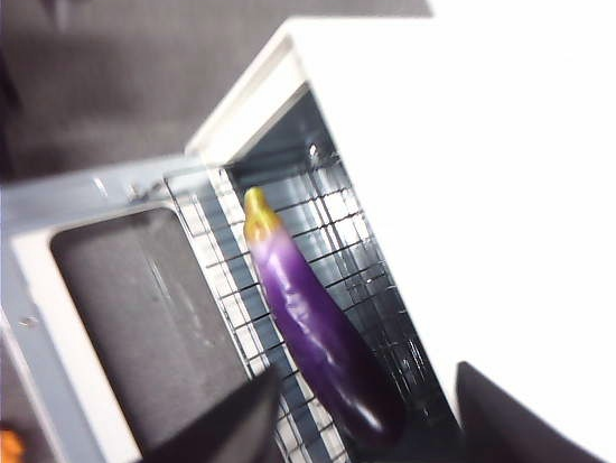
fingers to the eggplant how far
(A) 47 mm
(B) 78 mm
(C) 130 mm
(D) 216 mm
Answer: (D)
